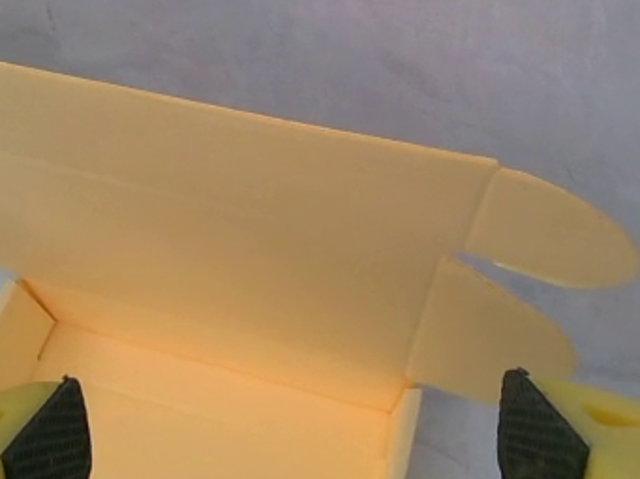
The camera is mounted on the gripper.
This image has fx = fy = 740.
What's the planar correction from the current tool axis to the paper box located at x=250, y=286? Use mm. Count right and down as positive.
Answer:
-11, 51
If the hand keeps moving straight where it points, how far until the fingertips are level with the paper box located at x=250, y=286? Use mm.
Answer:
96
